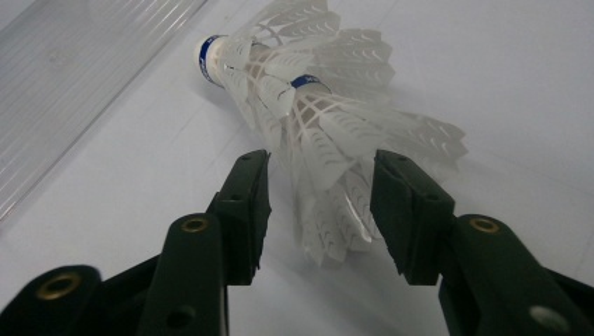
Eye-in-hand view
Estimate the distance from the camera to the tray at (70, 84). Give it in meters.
0.202 m
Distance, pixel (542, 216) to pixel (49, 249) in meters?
0.226 m
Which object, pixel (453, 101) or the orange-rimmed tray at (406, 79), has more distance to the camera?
No orange-rimmed tray in this image
